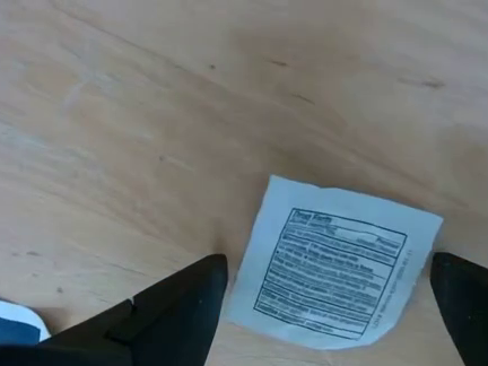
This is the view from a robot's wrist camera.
1. Please state the horizontal and vertical adjustment that aligns the gripper's axis with the small white packet near 337,253. I need it in cm. No need to be exact. Count left and down as positive.
(0, -1)
